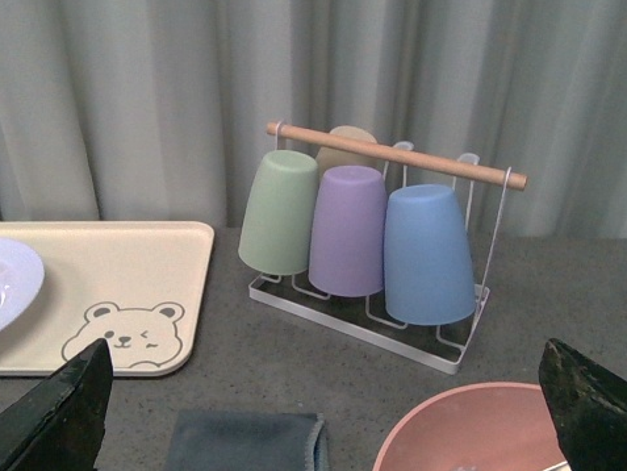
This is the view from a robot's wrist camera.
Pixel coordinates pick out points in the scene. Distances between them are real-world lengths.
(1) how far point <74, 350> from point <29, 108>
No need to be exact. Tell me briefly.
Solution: Approximately 30 cm.
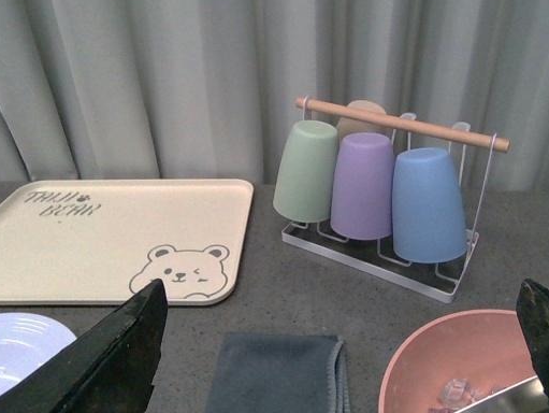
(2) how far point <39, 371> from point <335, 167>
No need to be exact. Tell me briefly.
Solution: Approximately 43 cm.
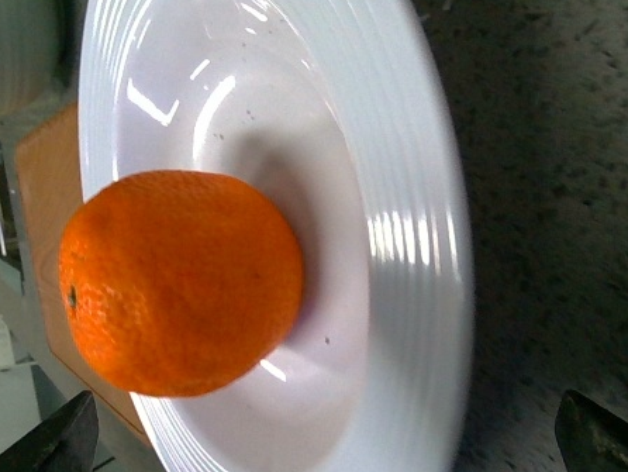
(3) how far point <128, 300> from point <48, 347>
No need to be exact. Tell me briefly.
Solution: Approximately 49 cm.
